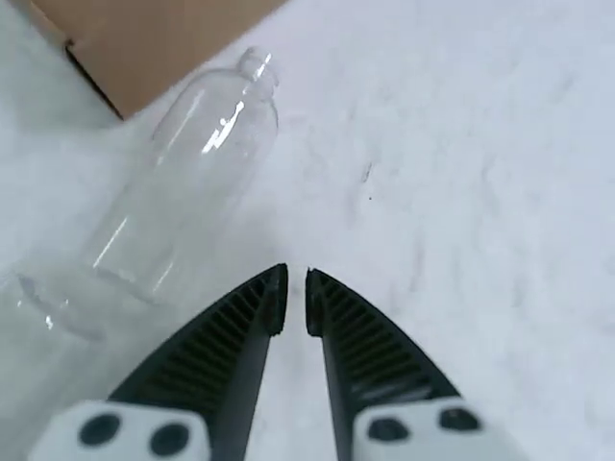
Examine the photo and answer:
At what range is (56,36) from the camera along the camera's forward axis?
16.0 centimetres

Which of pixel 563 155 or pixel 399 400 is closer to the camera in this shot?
pixel 399 400

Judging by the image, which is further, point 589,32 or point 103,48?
point 589,32

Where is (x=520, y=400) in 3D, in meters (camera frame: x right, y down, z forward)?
(0.080, 0.066, 0.171)

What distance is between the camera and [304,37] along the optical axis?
0.721 ft

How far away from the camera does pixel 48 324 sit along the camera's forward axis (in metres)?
0.175

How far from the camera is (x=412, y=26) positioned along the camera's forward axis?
0.223m

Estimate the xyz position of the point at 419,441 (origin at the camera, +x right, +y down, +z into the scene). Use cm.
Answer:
(1.7, 3.5, 7.2)

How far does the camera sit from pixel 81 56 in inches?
6.28

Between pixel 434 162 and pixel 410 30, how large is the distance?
75mm

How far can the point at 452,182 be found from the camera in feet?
0.642

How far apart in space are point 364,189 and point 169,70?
10.5 centimetres

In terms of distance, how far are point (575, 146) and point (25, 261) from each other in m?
0.249

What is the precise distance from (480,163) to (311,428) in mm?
136

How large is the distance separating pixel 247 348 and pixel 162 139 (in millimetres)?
132

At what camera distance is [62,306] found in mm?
177

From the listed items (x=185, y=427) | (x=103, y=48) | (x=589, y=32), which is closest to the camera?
(x=185, y=427)

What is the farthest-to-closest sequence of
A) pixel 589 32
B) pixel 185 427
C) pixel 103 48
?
pixel 589 32
pixel 103 48
pixel 185 427

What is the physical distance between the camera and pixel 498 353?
0.174 metres

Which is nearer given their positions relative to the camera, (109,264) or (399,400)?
(399,400)

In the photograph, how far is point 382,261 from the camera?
184 millimetres

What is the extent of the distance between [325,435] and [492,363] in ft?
0.235

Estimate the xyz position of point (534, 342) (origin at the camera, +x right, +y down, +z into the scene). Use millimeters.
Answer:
(88, 45, 176)
